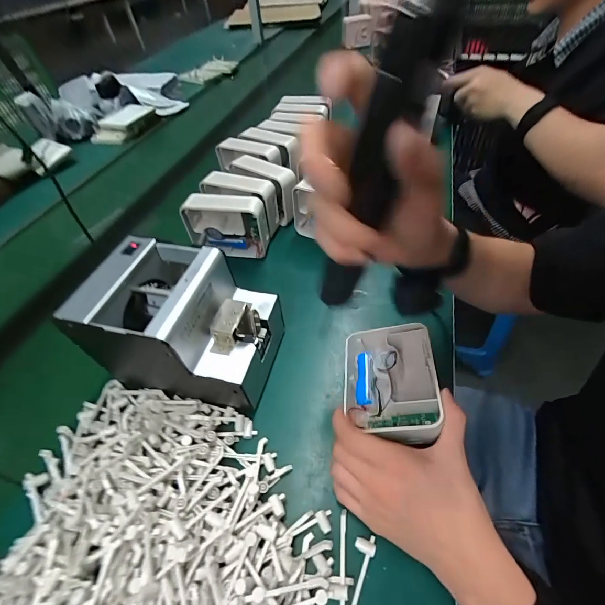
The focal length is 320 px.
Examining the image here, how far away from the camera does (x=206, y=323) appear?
376 mm

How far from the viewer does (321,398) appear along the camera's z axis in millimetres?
394

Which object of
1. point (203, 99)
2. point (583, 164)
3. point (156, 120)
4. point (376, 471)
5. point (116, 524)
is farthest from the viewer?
point (203, 99)

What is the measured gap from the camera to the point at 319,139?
7.63 inches

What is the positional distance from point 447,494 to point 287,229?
0.479 meters

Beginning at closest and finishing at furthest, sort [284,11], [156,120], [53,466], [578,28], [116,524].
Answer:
1. [116,524]
2. [53,466]
3. [578,28]
4. [156,120]
5. [284,11]

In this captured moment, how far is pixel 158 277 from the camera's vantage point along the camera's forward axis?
39.6 centimetres

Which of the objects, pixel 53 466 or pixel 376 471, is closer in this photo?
pixel 376 471

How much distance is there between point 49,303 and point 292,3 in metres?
2.330

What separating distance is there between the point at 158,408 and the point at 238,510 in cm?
15.3

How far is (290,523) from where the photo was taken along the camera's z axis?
306 mm

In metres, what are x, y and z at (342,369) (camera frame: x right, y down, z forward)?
(0.054, 0.089, 0.414)

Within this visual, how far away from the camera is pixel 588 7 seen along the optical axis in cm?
52.6

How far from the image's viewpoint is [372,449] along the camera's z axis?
11.06 inches

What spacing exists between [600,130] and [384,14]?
4.679 ft

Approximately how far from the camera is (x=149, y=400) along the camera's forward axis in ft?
1.289

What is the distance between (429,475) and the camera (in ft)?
0.852

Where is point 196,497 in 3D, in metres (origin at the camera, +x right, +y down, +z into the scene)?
(-0.102, 0.190, 0.312)

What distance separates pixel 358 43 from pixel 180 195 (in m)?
1.106

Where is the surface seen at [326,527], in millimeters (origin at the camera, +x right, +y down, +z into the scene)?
(23, 217, 303)

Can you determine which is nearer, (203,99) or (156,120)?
(156,120)

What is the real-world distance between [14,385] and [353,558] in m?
0.548

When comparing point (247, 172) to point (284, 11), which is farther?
point (284, 11)
